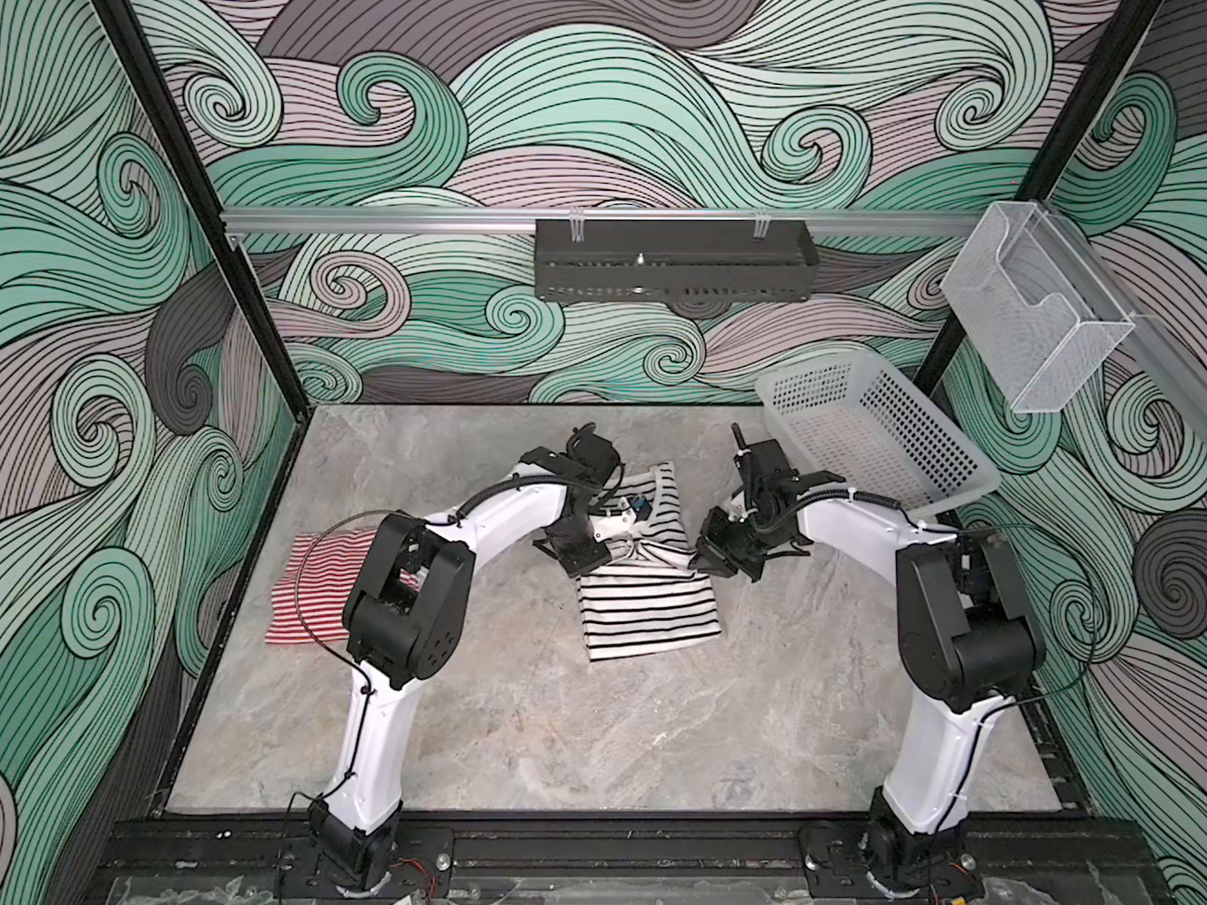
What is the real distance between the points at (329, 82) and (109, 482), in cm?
57.4
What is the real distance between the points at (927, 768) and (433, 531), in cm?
50.7
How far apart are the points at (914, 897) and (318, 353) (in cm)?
119.5
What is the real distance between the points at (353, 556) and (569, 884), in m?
0.538
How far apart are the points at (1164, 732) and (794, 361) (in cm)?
73.3
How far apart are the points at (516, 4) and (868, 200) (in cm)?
56.3
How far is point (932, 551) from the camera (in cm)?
53.1
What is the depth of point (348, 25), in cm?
79.2
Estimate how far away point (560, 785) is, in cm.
80.8
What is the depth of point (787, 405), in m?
1.190
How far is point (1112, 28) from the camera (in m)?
0.778
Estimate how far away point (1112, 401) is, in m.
0.816
